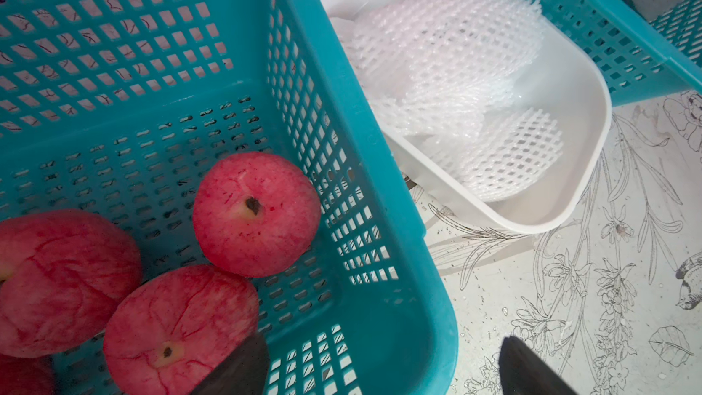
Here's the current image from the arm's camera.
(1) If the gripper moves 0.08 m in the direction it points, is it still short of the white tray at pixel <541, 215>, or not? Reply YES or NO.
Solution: YES
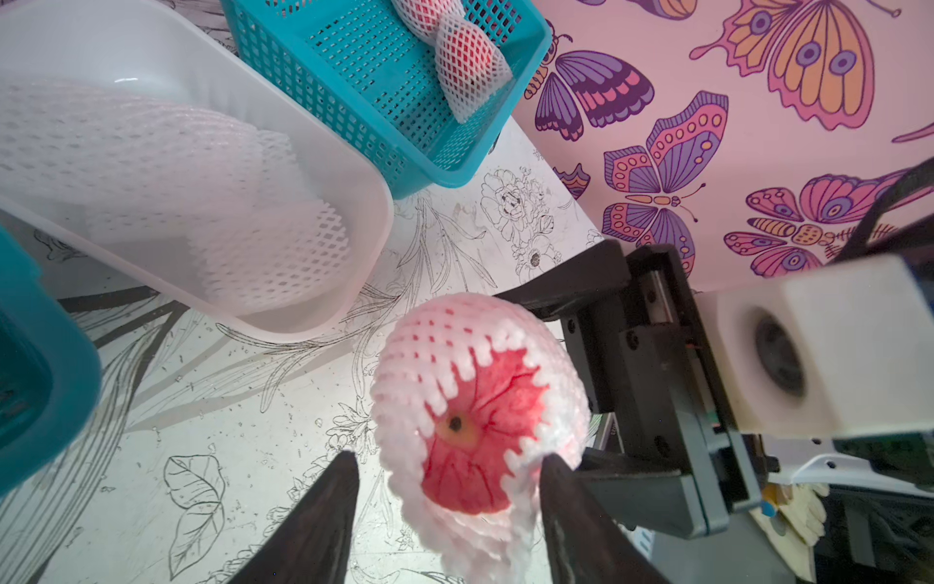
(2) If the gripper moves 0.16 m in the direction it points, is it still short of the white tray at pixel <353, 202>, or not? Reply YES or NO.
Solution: YES
